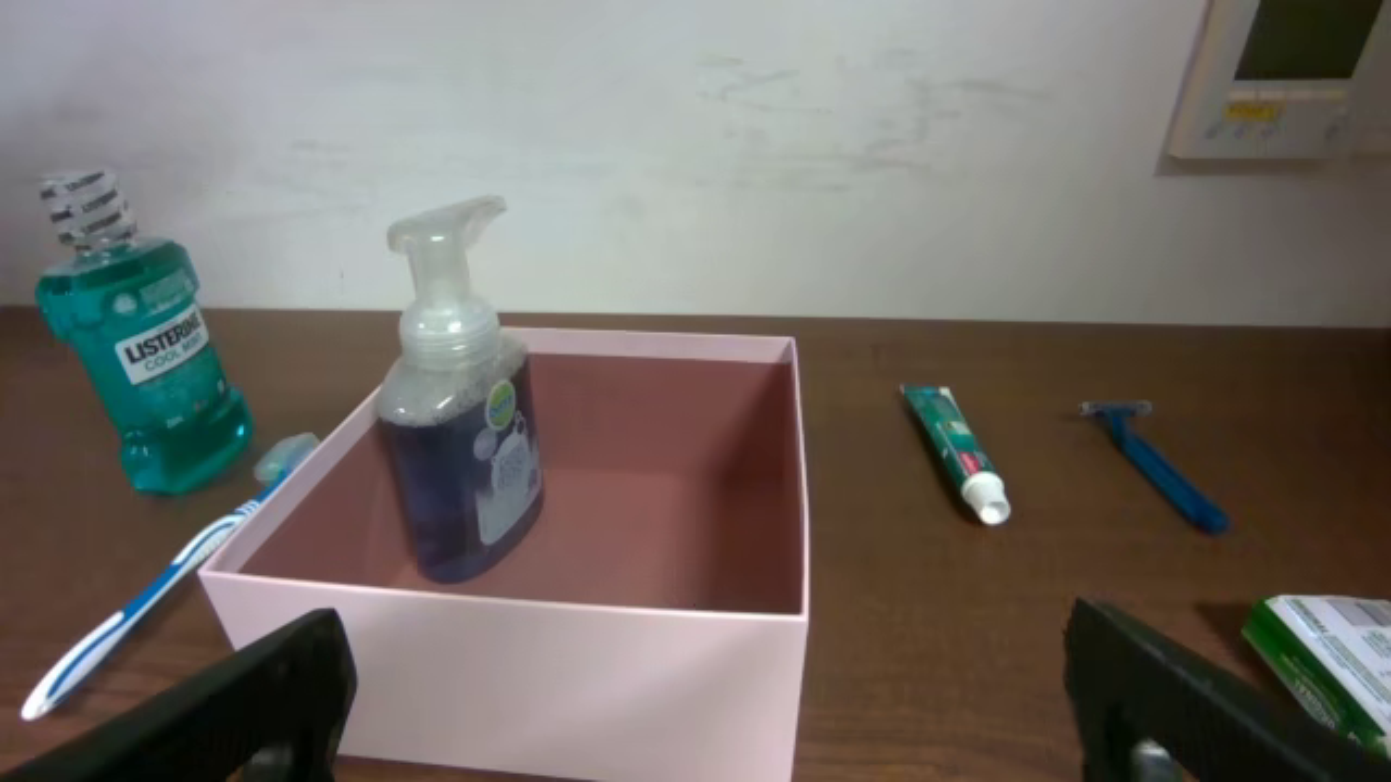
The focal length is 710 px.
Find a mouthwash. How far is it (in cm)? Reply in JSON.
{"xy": [118, 305], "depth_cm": 36.0}
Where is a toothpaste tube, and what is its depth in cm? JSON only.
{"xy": [963, 457], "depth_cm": 40.0}
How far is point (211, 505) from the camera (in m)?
0.400
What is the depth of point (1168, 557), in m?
0.357
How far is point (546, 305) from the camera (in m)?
0.638
